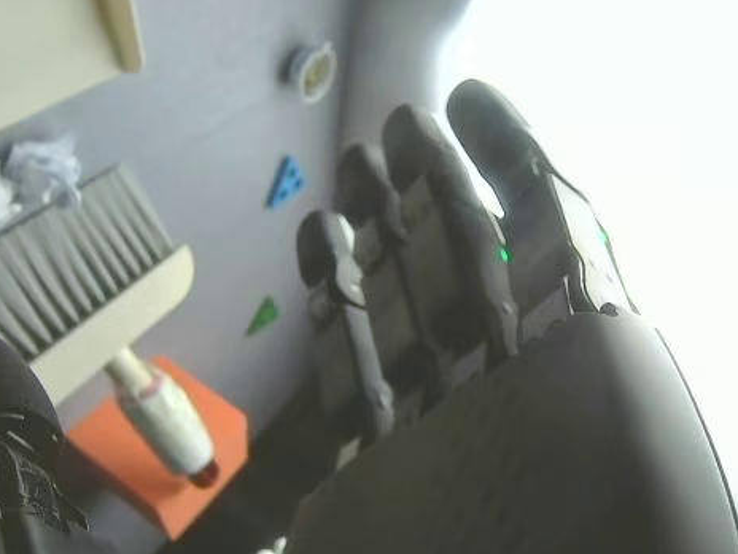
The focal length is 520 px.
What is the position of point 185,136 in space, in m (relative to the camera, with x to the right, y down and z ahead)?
(-0.121, -0.093, 0.370)

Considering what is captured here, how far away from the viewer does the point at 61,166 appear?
278 millimetres

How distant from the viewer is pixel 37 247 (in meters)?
0.302

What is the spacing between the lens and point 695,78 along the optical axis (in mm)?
377

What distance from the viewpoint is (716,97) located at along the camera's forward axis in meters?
0.379

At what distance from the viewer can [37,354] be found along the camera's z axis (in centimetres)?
30.9

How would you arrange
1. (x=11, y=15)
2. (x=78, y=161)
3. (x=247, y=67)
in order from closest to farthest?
(x=11, y=15), (x=78, y=161), (x=247, y=67)

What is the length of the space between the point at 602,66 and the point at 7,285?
0.418 meters

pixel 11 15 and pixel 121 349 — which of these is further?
pixel 121 349

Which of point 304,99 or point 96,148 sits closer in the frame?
point 96,148

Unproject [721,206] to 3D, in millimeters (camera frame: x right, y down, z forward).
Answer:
(301, -61, 433)

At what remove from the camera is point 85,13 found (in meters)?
0.269

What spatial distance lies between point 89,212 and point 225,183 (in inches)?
4.95

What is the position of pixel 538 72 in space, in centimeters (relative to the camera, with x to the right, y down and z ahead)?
(13.6, -16.3, 42.6)

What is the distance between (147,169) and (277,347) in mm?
380

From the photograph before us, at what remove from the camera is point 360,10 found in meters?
0.463

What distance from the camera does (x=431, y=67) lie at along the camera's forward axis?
1.514 ft

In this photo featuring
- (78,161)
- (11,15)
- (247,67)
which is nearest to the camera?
(11,15)

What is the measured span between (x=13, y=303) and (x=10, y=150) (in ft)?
0.267

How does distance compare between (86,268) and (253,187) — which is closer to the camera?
(86,268)

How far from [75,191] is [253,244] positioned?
22.8 cm

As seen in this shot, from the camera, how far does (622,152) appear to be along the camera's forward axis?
1.442ft

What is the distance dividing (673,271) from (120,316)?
18.78 inches
